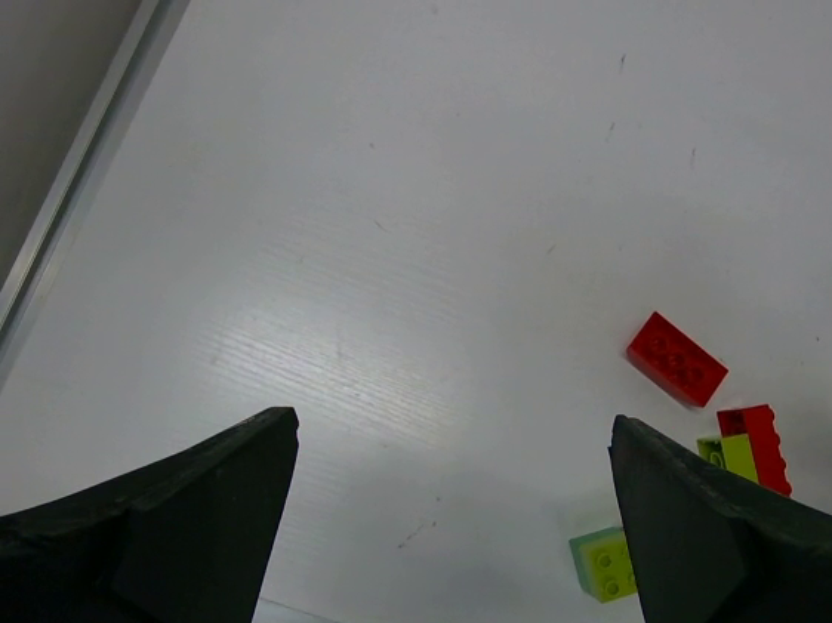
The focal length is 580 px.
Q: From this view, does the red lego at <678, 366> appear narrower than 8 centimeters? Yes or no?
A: yes
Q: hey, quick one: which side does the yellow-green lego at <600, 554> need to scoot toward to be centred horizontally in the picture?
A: left
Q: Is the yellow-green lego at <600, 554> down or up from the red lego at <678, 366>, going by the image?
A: down
